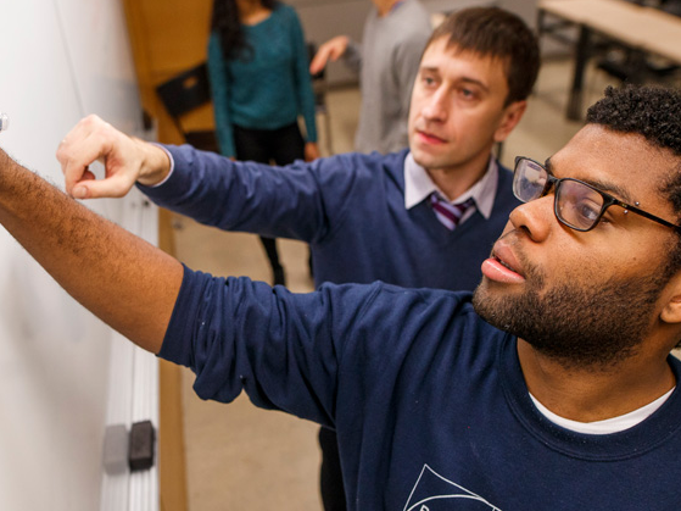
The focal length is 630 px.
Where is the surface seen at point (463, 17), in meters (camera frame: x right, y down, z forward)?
(0.26, -0.52, 1.44)

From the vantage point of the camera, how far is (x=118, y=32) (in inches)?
118

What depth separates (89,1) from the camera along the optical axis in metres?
2.00

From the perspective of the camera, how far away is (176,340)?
0.85 metres

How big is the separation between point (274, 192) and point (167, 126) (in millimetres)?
3447

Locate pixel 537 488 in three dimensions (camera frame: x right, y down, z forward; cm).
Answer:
(26, 31, 89)

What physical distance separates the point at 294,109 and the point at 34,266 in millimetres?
2331

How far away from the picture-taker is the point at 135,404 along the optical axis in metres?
1.44

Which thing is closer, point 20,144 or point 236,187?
point 20,144

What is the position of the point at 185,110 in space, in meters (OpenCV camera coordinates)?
(-0.99, -0.92, 3.91)

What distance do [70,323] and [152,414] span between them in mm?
473

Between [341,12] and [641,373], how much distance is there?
17.8 ft

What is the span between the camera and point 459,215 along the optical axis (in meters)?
1.36

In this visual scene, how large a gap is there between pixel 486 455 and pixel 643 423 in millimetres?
202

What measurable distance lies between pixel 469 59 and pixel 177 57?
345cm

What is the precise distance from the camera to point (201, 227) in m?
4.09

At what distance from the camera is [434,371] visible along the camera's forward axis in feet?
3.19

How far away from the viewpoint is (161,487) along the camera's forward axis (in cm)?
156

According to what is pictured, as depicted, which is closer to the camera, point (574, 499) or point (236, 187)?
point (574, 499)

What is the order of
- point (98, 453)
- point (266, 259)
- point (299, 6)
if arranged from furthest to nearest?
point (299, 6) → point (266, 259) → point (98, 453)

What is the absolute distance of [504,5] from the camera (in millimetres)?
6143

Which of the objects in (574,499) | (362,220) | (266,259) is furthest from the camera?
(266,259)

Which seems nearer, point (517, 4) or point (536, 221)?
point (536, 221)
